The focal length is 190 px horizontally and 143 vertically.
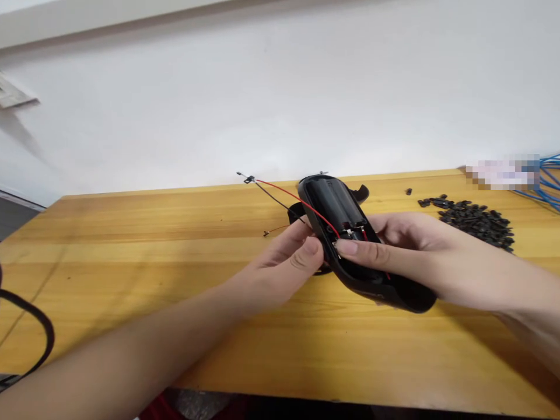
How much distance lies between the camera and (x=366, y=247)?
12.5 cm

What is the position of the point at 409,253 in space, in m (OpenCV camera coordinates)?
(0.079, 0.035, 0.109)

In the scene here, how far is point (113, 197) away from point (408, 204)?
635 mm

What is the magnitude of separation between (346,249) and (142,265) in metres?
0.34

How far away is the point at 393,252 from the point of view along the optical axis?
0.12 m

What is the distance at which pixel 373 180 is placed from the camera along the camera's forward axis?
36.2cm

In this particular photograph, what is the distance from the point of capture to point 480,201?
0.944 ft

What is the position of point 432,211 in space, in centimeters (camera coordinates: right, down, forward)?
(24.9, 0.3, 29.0)

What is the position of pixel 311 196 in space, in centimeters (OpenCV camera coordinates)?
(2.6, -1.4, 14.9)

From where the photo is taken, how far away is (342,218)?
5.66 inches

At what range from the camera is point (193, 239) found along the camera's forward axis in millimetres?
330

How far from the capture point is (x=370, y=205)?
0.32 m

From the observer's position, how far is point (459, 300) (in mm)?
99

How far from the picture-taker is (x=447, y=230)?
0.12 meters
